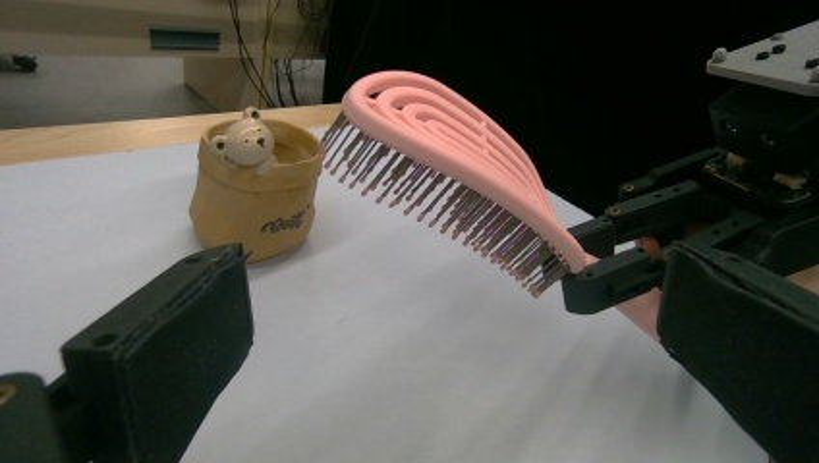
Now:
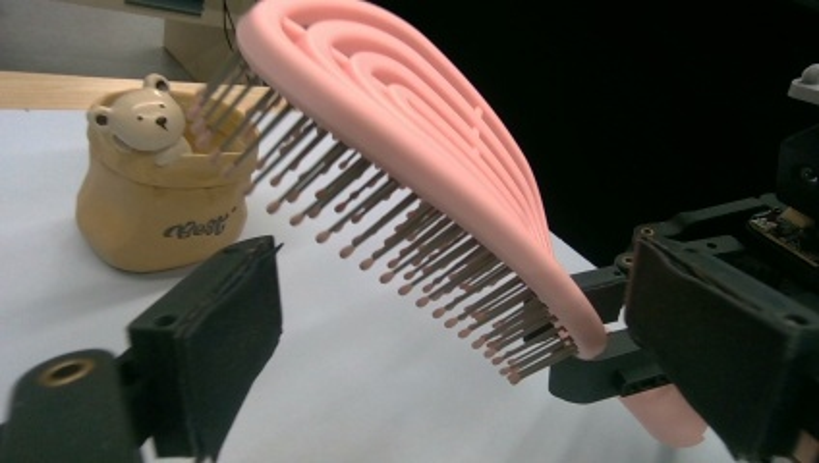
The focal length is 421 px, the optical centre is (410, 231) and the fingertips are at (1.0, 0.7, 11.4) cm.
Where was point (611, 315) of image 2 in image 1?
[607, 251]
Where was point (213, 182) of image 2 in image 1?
[294, 185]
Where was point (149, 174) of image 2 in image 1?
[251, 183]
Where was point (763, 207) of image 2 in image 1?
[715, 154]
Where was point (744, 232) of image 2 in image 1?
[700, 175]
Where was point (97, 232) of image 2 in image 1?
[210, 234]
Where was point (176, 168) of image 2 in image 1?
[269, 176]
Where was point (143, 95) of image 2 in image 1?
[244, 123]
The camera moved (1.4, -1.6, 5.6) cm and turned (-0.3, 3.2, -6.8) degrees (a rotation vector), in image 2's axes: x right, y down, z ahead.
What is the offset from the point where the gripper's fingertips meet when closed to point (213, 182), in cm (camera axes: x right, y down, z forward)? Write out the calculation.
Same point in image 1: (294, 185)
Lens distortion: small
Without the rotation = (294, 185) rotated by (0.3, -3.2, 6.8) degrees = (275, 167)
Parallax in x = 275 - 213 = 62 px
Pixels from centre = 275 - 410 = -135 px
Depth = (focal length × move right - pixels from centre × move ahead) / parallax = (421 × 1.4 - (-135) × 5.6) / 62 = (589.4 - (-756)) / 62 = 1345.4 / 62 = 21.7 cm
Right of the camera = (x - centre x) × depth / focal length = (213 - 410) × 21.7 / 421 = -10.2 cm
Down from the camera = (y - centre y) × depth / focal length = (182 - 231) × 21.7 / 421 = -2.5 cm
Offset = (right, down, depth) - fingertips = (-10.2, -2.5, 21.7) - (1.0, 0.7, 11.4) = (-11.2, -3.2, 10.3) cm
Would the fingertips close on that exact spot? no
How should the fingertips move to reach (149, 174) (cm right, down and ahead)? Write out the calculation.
Same point in image 1: (251, 183)
Lens distortion: small
Without the rotation = (251, 183) rotated by (0.3, -3.2, 6.8) degrees = (231, 159)
Parallax in x = 231 - 149 = 82 px
Pixels from centre = 231 - 410 = -179 px
Depth = (focal length × move right - pixels from centre × move ahead) / parallax = (421 × 1.4 - (-179) × 5.6) / 82 = (589.4 - (-1002.4)) / 82 = 1591.8 / 82 = 19.4 cm
Right of the camera = (x - centre x) × depth / focal length = (149 - 410) × 19.4 / 421 = -12.0 cm
Down from the camera = (y - centre y) × depth / focal length = (174 - 231) × 19.4 / 421 = -2.6 cm
Offset = (right, down, depth) - fingertips = (-12.0, -2.6, 19.4) - (1.0, 0.7, 11.4) = (-13.0, -3.3, 8.0) cm
Would the fingertips close on that exact spot? no
